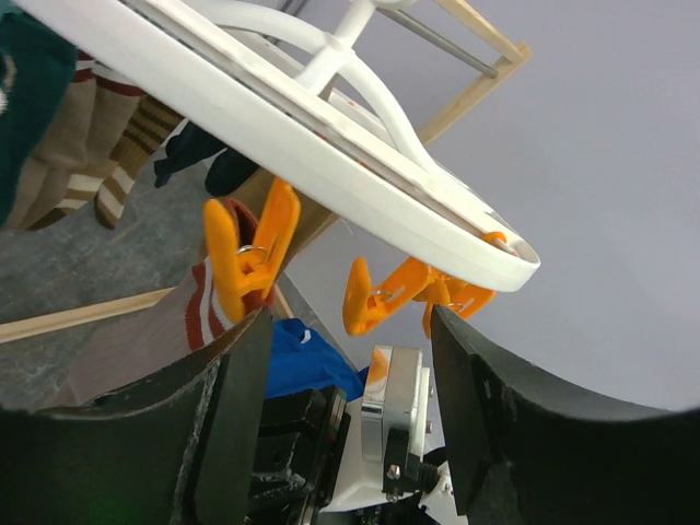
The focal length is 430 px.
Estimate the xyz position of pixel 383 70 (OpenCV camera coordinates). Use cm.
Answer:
(4.7, -33.3, 73.4)

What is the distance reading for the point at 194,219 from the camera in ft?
2.709

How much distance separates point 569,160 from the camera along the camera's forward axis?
2.130ft

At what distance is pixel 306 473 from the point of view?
19.3 cm

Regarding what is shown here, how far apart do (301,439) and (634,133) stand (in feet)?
2.110

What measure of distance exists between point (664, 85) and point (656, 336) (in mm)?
374

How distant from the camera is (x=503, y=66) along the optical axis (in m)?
0.543

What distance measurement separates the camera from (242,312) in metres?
0.164

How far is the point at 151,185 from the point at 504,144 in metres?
0.632

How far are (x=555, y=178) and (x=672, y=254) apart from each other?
20.1 centimetres

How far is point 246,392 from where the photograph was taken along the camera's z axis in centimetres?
11.2

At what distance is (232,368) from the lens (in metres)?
0.099

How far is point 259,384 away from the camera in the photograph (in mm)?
126

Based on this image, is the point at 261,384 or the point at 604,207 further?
the point at 604,207

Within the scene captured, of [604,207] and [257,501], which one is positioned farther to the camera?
[604,207]

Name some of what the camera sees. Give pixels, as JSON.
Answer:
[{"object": "clip", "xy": [249, 257]}]

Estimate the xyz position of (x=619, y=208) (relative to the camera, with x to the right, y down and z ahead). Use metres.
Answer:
(0.397, -0.084, 0.640)

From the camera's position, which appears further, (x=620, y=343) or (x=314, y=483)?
(x=620, y=343)
